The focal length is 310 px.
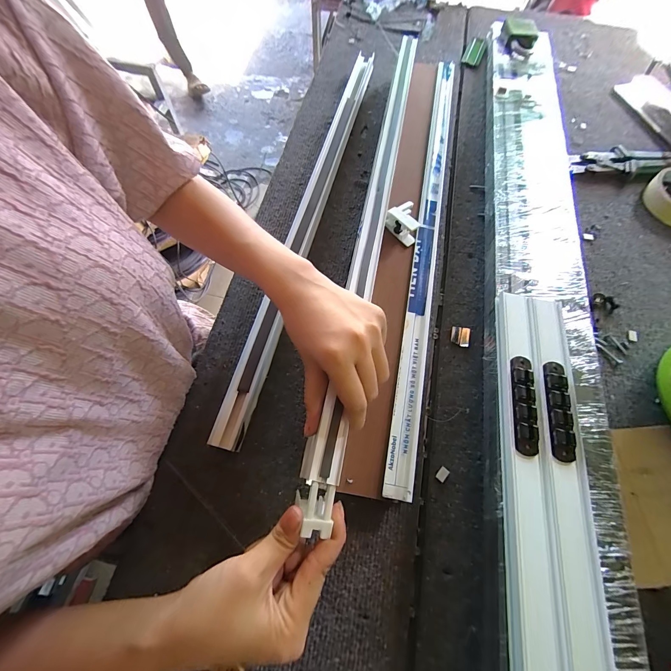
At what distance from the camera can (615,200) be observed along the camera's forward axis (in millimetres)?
451

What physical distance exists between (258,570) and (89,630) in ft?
0.42

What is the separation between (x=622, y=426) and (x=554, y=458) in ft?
0.50

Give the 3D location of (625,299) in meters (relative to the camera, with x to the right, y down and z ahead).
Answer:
(0.355, -0.044, 0.384)

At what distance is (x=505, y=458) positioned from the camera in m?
0.25

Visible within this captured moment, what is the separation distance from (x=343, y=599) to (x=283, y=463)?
0.12 metres

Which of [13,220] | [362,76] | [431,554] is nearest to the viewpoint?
[13,220]

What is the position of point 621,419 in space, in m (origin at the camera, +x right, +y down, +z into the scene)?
(0.297, 0.087, 0.326)

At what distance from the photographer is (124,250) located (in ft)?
0.66

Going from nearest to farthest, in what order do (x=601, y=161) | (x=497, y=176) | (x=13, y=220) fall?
1. (x=13, y=220)
2. (x=497, y=176)
3. (x=601, y=161)

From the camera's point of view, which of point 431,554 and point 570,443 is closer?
point 570,443

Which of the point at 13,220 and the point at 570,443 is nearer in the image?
the point at 13,220

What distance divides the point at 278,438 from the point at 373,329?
15.7cm

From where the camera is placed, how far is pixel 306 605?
0.20 m

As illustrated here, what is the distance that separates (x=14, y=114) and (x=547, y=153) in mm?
540

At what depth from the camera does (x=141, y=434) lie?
258 mm

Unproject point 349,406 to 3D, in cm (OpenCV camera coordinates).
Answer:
(1.0, 5.1, 22.8)

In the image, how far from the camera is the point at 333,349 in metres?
0.21

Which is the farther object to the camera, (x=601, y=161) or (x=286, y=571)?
(x=601, y=161)

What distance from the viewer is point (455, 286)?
38.6 cm

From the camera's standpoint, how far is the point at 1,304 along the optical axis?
14.6 centimetres

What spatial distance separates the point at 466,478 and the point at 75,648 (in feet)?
1.03

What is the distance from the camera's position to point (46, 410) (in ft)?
0.58
